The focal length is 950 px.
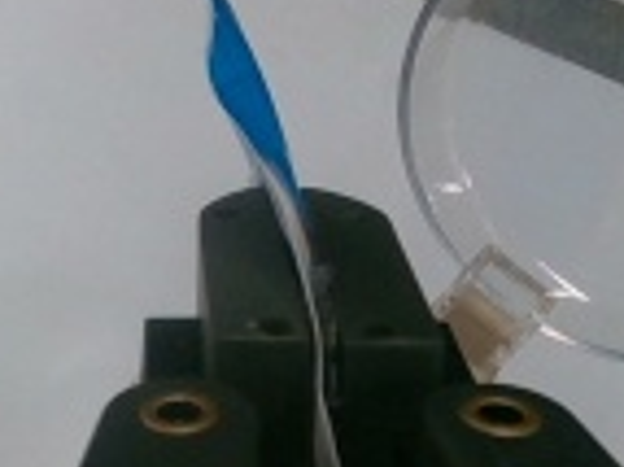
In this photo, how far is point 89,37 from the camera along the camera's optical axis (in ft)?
1.085

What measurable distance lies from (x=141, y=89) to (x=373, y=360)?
0.247m

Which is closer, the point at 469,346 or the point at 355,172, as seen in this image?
the point at 469,346

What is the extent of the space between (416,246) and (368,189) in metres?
0.026

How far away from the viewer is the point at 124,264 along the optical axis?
28.3 cm

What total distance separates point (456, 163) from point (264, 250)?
63 mm

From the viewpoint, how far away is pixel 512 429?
79 mm

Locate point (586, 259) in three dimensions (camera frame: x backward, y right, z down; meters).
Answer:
(-0.172, 0.048, 0.005)

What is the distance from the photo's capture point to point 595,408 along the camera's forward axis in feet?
0.996

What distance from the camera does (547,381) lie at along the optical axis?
11.98 inches

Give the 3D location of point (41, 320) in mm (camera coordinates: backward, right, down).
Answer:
(-264, -78, 25)

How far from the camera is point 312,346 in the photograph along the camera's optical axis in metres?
0.093

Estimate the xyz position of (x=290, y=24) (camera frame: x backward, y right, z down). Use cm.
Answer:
(-36.3, -0.9, -7.9)

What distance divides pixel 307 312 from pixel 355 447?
14 mm

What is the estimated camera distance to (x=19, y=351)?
0.845 ft

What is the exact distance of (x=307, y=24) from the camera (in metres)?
0.366

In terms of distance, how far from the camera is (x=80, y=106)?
312mm

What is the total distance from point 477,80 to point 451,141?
1.1cm

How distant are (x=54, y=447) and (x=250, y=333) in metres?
0.171
